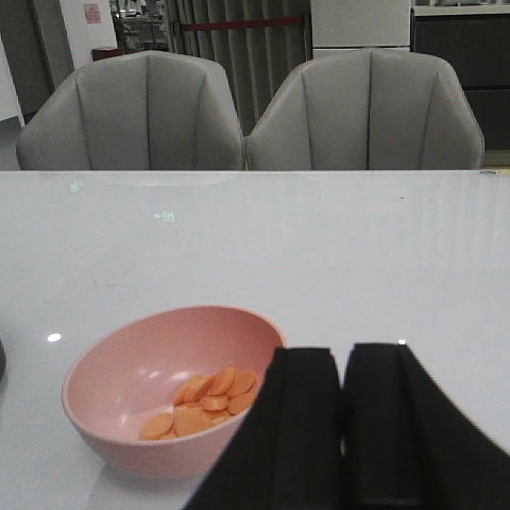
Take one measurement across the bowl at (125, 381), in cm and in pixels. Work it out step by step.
Actual size ≈ 12.5 cm
Edges: (117, 467), (204, 306)
Size in the image = √((204 - 117)² + (467 - 306)²) = 183 px
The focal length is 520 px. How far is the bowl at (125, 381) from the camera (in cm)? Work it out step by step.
Depth = focal length · actual size / size in the image = 520 · 12.5 / 183 = 35.5 cm
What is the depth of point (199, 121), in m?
1.141
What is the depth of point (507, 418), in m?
0.358
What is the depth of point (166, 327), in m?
0.380
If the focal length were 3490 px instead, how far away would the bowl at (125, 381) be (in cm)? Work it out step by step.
Depth = focal length · actual size / size in the image = 3490 · 12.5 / 183 = 238.4 cm
